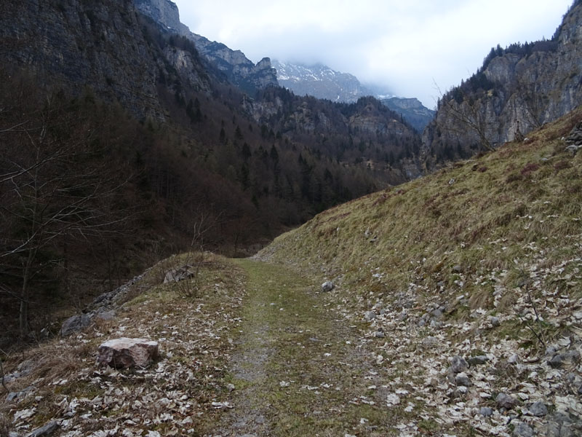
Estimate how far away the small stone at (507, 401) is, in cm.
535.5
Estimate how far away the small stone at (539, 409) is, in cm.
496.1
